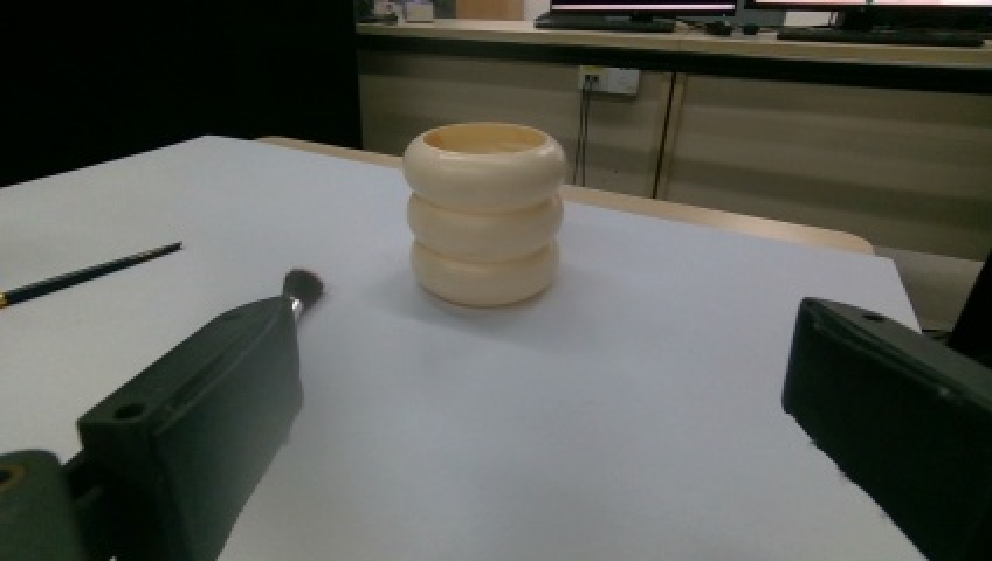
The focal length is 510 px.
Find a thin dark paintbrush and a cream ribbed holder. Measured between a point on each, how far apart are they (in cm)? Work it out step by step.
Thin dark paintbrush: at (90, 274), depth: about 36.0 cm
Cream ribbed holder: at (485, 213), depth: about 29.5 cm
Gap across the image: about 28.6 cm
Depth gap = 36.0 - 29.5 = 6.5 cm
Total distance = sqrt(gap across the image^2 + depth gap^2) = sqrt(28.6^2 + 6.5^2) = 29.3 cm
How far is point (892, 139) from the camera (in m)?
1.272
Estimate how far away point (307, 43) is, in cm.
124.7
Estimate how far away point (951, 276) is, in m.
1.506
